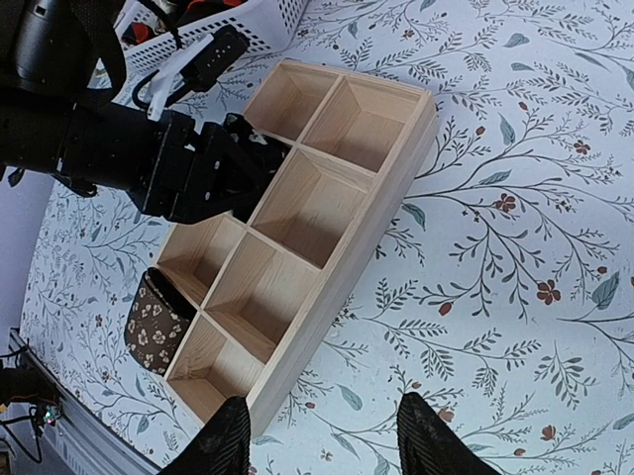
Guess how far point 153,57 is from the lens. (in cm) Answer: The depth is 38.9 centimetres.
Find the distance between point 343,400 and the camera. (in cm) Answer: Somewhere near 24.1 centimetres.
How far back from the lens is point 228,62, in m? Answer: It's 0.214 metres away.
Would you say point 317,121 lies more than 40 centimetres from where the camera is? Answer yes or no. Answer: No.
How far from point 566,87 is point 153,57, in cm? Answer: That's roughly 49.8 centimetres.
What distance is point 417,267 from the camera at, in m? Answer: That's 0.249 metres.
